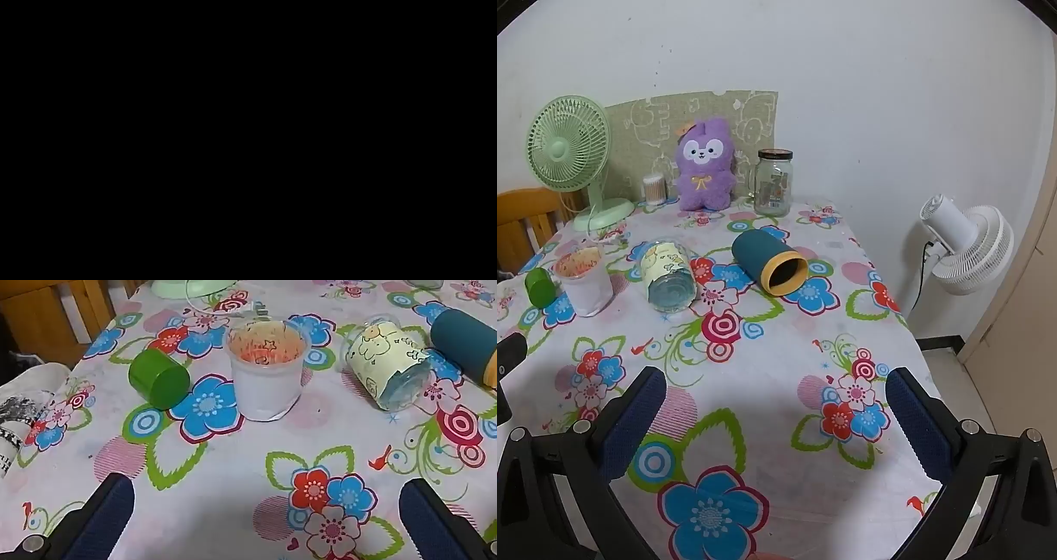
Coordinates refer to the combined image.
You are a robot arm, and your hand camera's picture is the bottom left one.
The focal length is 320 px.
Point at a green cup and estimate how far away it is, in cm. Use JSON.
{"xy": [159, 377], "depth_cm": 29.7}
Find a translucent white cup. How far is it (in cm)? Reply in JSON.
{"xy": [266, 370], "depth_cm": 25.7}
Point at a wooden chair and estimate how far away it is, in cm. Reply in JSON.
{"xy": [53, 292], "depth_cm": 68.3}
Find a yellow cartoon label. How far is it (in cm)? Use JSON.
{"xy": [390, 362], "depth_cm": 26.8}
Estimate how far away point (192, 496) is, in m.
0.245
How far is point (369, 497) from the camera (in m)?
0.232
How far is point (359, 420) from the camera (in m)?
0.294
